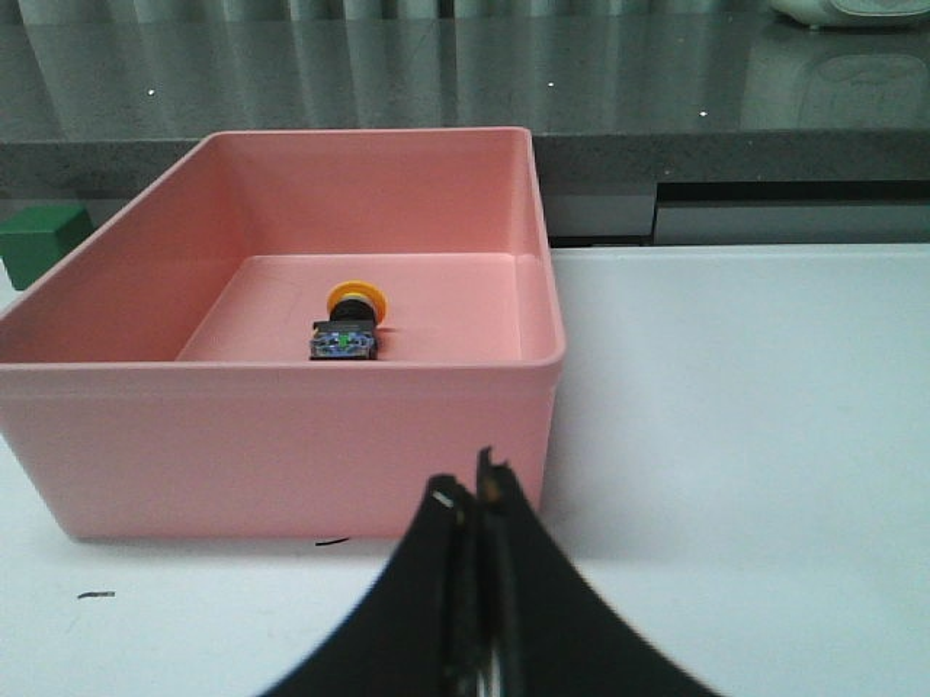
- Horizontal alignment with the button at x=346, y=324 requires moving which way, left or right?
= left
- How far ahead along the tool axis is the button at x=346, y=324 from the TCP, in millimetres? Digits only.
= 303
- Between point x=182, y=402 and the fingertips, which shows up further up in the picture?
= point x=182, y=402
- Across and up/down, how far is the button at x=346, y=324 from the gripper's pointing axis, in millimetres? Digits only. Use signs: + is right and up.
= [-73, -75]
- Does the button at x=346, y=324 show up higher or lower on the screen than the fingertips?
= higher
